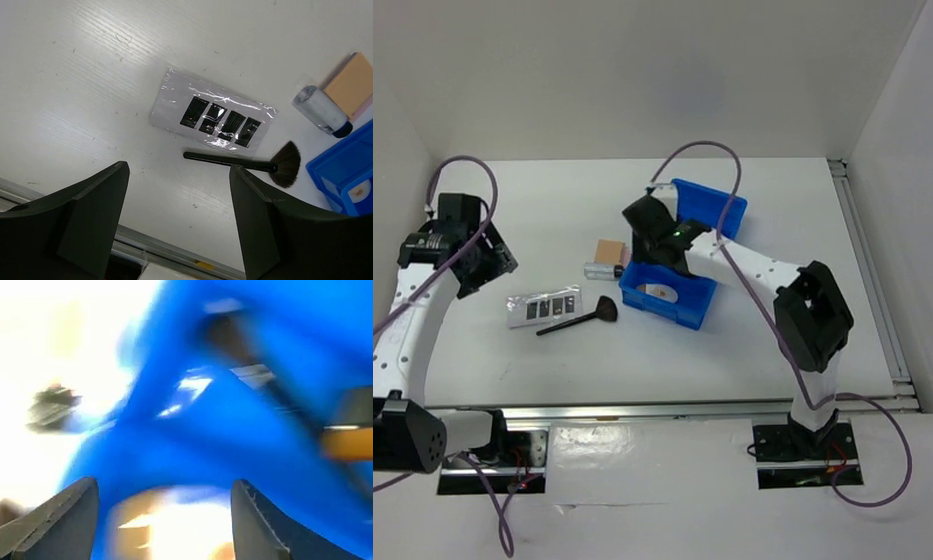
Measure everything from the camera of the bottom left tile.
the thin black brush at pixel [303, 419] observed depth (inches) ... 9.6
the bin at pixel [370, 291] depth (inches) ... 9.5
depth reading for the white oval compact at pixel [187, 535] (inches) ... 9.0
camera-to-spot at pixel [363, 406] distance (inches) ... 9.1
